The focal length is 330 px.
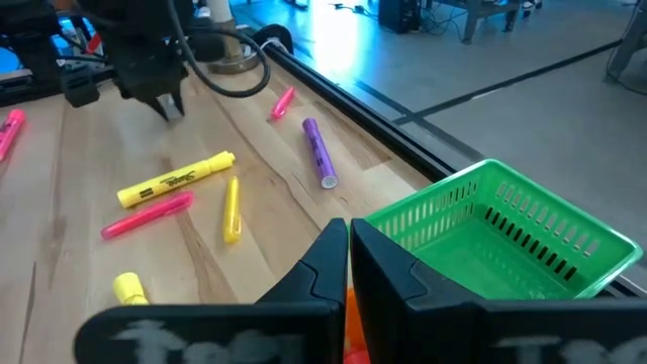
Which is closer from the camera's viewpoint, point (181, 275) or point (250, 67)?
point (181, 275)

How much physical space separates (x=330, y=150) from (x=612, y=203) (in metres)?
1.63

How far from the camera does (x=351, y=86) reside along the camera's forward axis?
2455mm

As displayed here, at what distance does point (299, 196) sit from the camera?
0.33 metres

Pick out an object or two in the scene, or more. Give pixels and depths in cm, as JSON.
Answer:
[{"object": "green bin", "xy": [505, 228], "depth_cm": 26.9}]

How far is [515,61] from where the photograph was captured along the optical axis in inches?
103.54

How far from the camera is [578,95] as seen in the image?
215.8 cm

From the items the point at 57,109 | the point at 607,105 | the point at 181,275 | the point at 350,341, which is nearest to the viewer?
the point at 350,341

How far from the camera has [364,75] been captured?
2.58 m

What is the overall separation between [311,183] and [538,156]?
177.3 cm

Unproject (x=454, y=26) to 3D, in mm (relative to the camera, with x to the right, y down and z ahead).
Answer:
(1352, -1552, 3326)

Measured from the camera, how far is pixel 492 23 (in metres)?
3.36

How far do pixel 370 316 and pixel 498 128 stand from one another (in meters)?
2.13

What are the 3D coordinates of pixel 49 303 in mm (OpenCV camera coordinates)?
(-211, 97, 252)

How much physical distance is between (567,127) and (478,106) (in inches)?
19.76

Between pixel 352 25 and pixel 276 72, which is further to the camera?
pixel 352 25

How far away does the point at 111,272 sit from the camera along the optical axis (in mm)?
271

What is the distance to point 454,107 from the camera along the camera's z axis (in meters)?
2.13
